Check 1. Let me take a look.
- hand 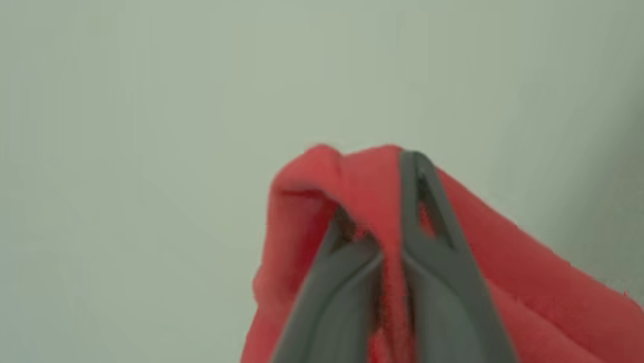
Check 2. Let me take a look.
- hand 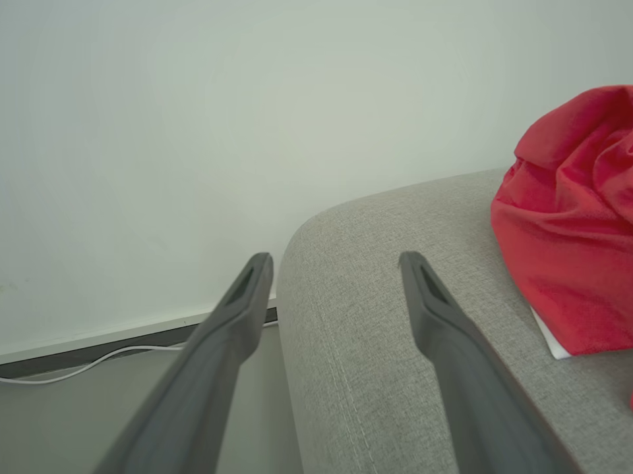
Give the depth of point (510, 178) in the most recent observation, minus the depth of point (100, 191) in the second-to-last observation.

-12.5 cm

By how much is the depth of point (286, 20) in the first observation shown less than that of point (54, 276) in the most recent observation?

10.6 cm

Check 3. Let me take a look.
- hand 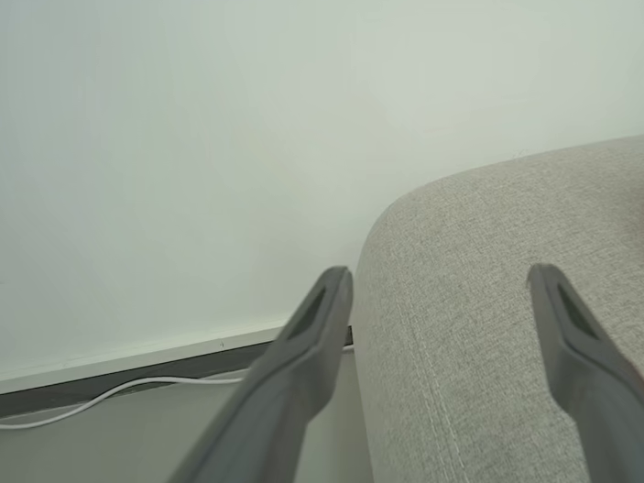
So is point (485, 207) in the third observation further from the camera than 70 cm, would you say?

no

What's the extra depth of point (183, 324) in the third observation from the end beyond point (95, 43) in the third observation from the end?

6.9 cm

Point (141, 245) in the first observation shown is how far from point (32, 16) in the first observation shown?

17.2 cm

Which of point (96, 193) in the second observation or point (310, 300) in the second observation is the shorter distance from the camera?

point (310, 300) in the second observation

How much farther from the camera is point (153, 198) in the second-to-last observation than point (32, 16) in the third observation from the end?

12.3 cm

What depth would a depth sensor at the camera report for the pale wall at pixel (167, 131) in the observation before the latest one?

42.9 cm

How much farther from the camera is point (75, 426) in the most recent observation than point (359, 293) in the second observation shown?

40.2 cm

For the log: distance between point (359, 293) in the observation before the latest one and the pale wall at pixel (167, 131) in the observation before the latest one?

34.1 cm

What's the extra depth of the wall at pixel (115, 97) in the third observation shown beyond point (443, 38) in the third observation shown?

6.5 cm

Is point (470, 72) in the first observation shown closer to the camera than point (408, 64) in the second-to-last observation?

no

